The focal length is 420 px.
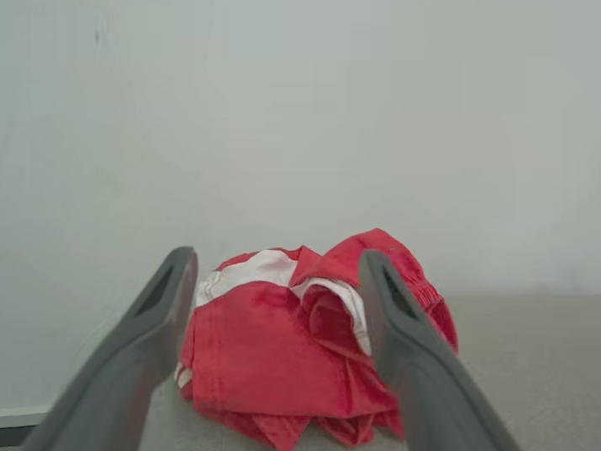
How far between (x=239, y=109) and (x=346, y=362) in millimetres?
357

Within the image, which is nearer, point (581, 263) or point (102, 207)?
point (102, 207)

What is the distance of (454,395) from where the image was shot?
67 mm

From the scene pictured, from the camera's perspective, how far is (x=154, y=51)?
1.509 ft

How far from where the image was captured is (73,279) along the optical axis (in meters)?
0.527

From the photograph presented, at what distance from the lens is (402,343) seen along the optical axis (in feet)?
0.258

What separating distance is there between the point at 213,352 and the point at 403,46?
47.6 cm

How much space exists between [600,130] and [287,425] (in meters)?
0.801

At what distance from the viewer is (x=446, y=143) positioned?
0.650m

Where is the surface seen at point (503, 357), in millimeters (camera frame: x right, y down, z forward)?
(202, 132, 412)

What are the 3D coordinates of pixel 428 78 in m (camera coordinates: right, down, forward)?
(0.180, -0.209, 0.594)

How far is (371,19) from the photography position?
53.4 cm

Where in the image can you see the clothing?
(284, 346)

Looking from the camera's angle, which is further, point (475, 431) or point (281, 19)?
point (281, 19)

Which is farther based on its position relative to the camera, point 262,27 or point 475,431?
point 262,27

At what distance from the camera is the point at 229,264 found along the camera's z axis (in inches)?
13.64

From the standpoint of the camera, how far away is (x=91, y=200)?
0.498 m

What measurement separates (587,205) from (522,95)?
0.322 metres
